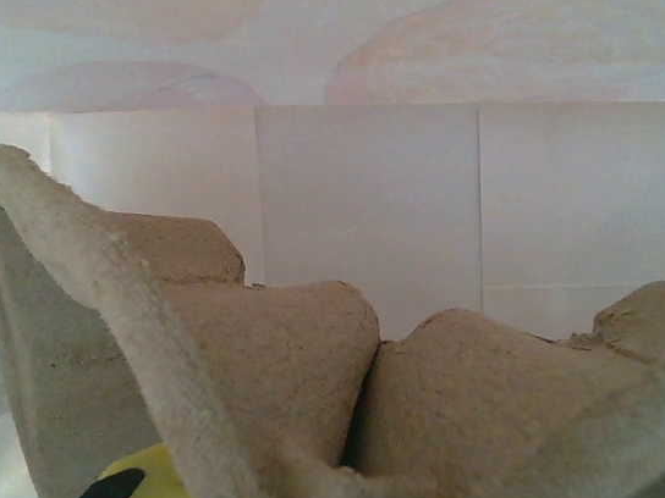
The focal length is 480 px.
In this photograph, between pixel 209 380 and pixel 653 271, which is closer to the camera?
pixel 209 380

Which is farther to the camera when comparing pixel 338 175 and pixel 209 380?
pixel 338 175

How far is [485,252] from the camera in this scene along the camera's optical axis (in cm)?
14.4

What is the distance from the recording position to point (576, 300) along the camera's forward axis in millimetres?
143

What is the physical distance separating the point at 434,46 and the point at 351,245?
6.3cm

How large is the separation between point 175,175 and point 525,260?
111 mm

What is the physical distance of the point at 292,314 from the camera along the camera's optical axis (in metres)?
0.081

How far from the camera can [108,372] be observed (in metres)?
0.110

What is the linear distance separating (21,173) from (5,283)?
30 millimetres

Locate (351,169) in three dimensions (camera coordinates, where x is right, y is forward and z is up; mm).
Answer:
(6, 145, 24)

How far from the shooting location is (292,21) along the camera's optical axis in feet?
0.459

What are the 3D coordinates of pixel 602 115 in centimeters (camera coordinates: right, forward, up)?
(7.7, 13.5, 3.8)

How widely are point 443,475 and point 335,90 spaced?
0.366 ft

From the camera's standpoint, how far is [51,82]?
15.0 centimetres

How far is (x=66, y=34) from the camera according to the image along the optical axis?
14.8 cm

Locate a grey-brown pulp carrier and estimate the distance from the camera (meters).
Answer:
(304,402), 0.071 meters

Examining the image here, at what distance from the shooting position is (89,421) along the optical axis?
0.369 ft
